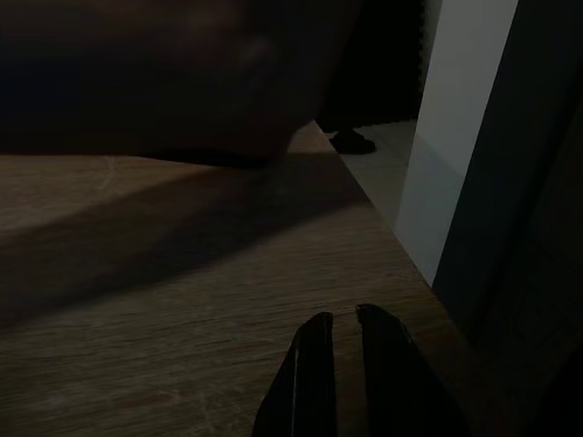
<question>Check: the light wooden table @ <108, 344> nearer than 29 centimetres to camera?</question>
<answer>yep</answer>
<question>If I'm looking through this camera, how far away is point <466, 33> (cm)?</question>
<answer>57.7 centimetres</answer>
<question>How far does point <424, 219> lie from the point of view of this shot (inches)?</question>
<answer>28.9 inches</answer>
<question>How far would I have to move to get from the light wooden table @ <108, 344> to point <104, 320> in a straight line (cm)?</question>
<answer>1.1 centimetres</answer>
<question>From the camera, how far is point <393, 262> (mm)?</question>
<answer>188 millimetres</answer>
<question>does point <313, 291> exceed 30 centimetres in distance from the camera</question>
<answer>nope</answer>
